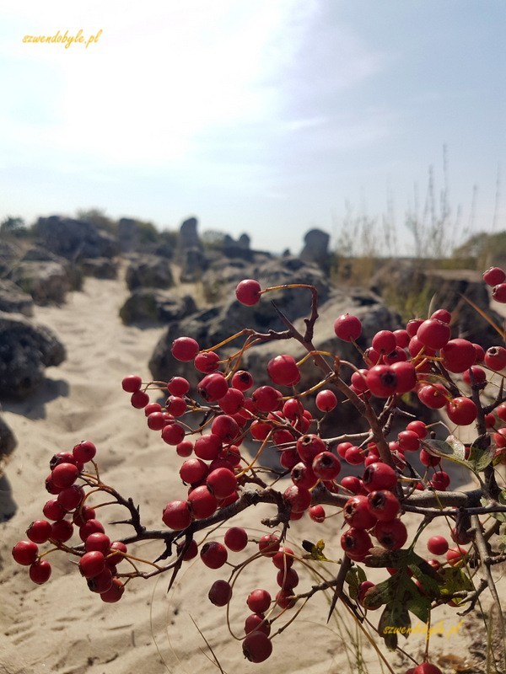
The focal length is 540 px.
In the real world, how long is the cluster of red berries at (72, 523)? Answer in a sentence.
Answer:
I'd say 6.2 centimeters.
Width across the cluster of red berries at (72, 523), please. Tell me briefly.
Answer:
3.7 centimeters
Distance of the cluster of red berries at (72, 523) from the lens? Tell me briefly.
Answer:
About 22.4 centimeters.
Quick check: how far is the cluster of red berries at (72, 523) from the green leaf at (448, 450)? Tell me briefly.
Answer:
About 15.5 centimeters apart.
